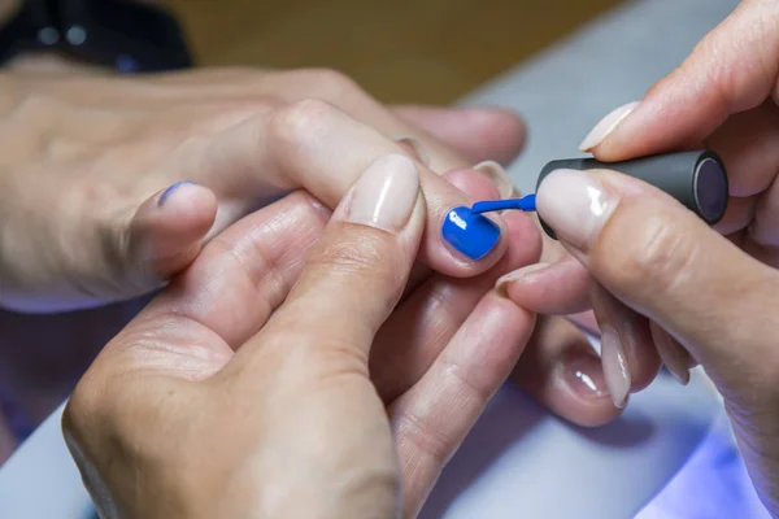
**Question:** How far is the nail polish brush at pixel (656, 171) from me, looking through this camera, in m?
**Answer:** 0.226 metres

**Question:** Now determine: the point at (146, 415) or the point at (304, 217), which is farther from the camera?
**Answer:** the point at (304, 217)

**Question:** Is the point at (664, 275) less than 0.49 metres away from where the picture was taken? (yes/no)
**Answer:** yes

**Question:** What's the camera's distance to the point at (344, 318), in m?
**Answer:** 0.221 metres

